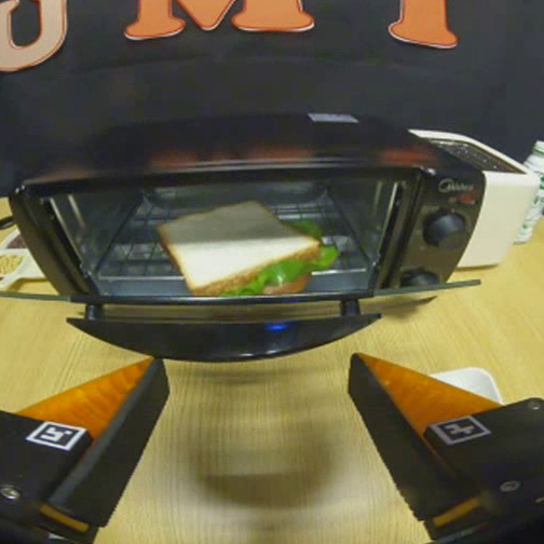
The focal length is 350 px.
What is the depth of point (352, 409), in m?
0.254
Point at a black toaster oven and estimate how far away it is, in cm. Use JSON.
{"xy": [340, 172], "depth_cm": 22.2}
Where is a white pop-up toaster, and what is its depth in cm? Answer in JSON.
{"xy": [508, 195], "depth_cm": 31.5}
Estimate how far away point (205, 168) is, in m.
0.222
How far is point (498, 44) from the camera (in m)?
0.486
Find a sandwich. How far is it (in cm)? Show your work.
Location: (244, 253)
Edge pixels: (167, 253), (327, 245)
Apparent size = sqrt((327 - 167)^2 + (253 - 245)^2) = 160 px
Actual size: about 13.4 cm
Depth = focal length * actual size / apparent size = 350 * 13.4 / 160 = 29.3 cm
